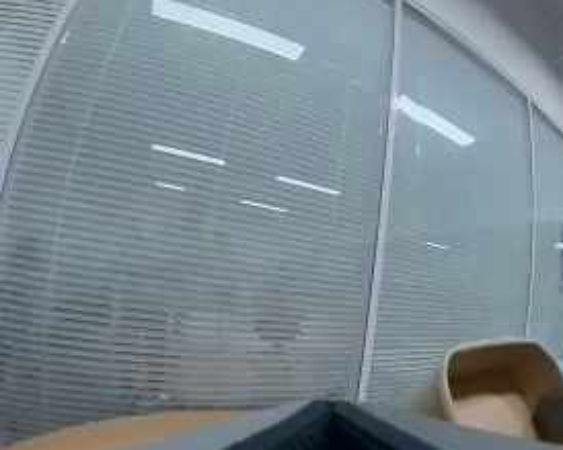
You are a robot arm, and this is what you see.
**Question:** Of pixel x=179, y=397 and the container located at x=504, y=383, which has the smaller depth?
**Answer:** the container located at x=504, y=383

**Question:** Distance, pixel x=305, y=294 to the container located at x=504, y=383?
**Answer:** approx. 71.7cm

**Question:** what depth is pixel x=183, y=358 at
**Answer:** approx. 76.1cm

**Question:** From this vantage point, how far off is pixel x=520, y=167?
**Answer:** approx. 140.6cm

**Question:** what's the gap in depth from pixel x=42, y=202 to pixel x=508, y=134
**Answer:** approx. 69.8cm

